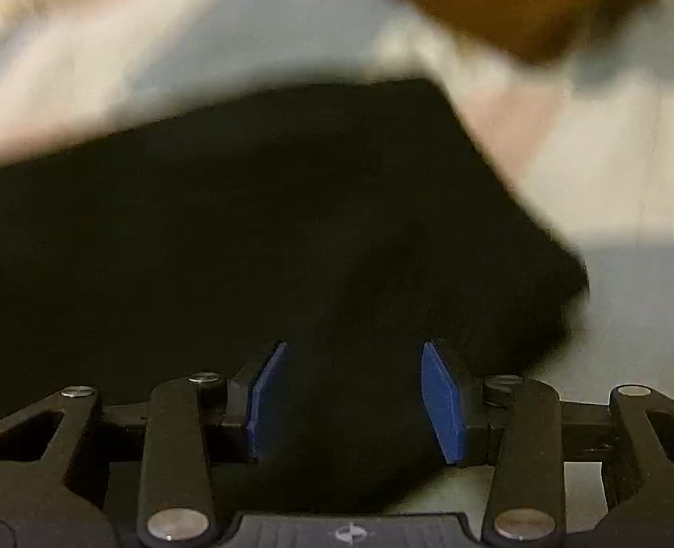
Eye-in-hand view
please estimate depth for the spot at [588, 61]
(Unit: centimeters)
32.9 cm, roughly.

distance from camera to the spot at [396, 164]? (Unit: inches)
About 8.9 in from the camera.

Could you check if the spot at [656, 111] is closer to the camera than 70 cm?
yes

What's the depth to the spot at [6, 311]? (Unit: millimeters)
Close to 228 mm.

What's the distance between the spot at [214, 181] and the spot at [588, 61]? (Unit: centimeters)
approx 24.8 cm

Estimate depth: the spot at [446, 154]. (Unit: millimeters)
Roughly 224 mm.

